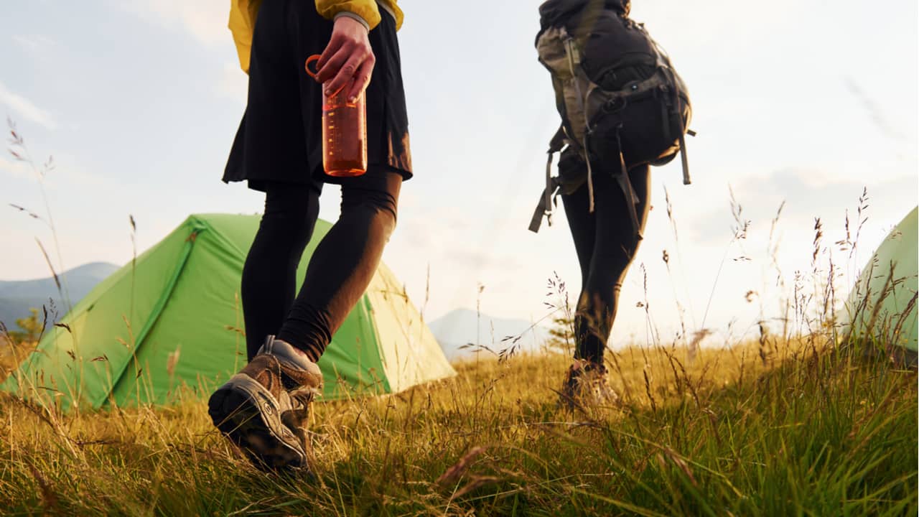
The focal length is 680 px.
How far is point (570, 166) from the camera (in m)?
2.066
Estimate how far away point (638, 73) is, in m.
1.956
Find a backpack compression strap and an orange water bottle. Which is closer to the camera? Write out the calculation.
Backpack compression strap: pixel (550, 185), depth: about 214.1 cm
Orange water bottle: pixel (343, 131), depth: about 125.2 cm
Comparison: 125.2 < 214.1
Answer: orange water bottle
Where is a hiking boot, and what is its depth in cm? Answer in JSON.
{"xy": [269, 406], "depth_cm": 105.9}
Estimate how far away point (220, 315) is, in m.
2.964
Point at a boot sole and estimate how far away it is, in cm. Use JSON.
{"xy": [255, 423], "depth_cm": 103.8}
